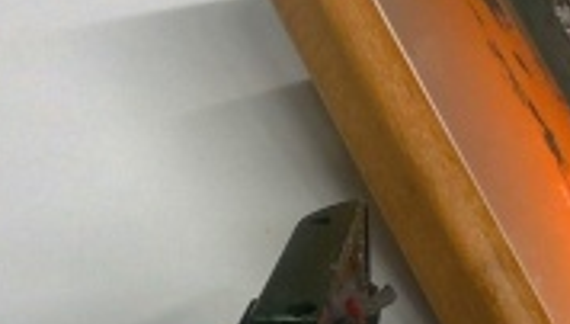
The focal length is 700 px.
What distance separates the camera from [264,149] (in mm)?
195

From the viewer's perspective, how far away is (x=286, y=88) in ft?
0.691

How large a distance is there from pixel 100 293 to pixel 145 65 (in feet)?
0.230

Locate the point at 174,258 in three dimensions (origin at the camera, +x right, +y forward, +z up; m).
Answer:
(-0.025, 0.168, -0.023)

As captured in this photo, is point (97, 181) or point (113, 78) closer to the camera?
point (97, 181)

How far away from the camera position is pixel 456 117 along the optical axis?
15.5 cm

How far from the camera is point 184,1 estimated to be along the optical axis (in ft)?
0.735

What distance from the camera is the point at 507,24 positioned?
0.175 metres

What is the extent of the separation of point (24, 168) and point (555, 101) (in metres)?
0.128

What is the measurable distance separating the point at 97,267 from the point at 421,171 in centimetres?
7.5

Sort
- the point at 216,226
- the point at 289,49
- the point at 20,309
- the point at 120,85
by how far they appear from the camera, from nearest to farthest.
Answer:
the point at 20,309 → the point at 216,226 → the point at 120,85 → the point at 289,49

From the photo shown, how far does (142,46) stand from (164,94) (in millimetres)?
18

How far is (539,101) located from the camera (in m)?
0.167

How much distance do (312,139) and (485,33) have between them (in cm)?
5.7

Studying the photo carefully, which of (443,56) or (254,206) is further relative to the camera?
(254,206)

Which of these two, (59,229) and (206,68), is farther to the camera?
(206,68)

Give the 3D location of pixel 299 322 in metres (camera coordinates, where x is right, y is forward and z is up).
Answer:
(0.002, 0.074, -0.017)

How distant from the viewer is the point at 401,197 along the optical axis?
147 mm

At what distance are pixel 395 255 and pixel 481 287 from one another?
1.79 inches

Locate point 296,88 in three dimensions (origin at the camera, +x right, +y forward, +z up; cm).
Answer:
(0.4, 21.1, 2.1)

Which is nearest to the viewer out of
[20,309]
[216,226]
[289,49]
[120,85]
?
[20,309]

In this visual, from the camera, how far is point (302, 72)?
21.6cm

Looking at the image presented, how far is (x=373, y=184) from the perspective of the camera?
15.3 cm
